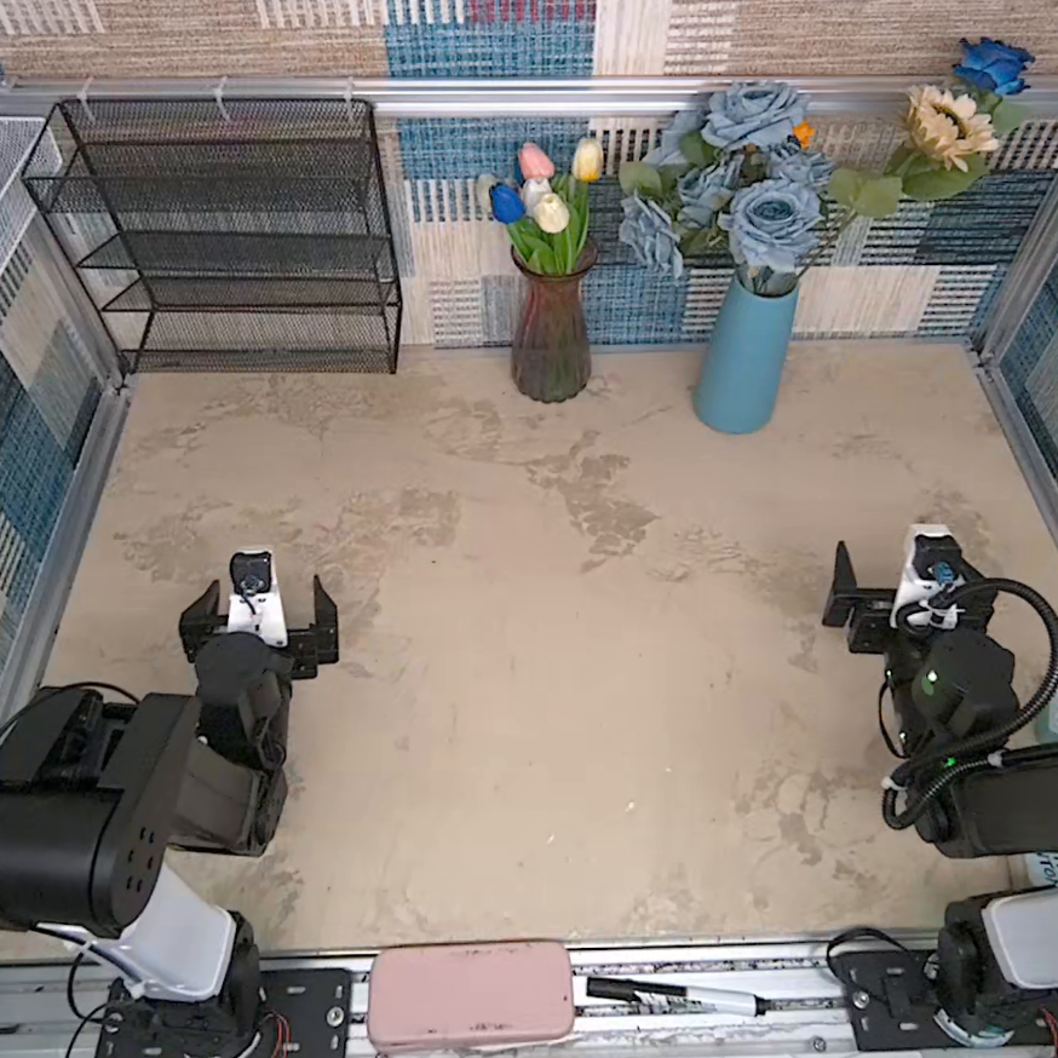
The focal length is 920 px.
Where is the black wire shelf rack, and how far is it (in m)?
(258, 233), 1.131 m
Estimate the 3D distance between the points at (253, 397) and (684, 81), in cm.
65.2
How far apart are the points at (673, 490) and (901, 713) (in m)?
0.40
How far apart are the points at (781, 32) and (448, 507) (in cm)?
62.9
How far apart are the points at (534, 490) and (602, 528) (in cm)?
9.5
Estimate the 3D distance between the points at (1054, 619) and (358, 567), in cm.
67.8
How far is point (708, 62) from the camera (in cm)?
97.9
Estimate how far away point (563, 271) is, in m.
1.03
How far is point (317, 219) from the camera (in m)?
1.12
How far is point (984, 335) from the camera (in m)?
1.27
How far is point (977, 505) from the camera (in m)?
1.08
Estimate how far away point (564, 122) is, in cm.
103.5
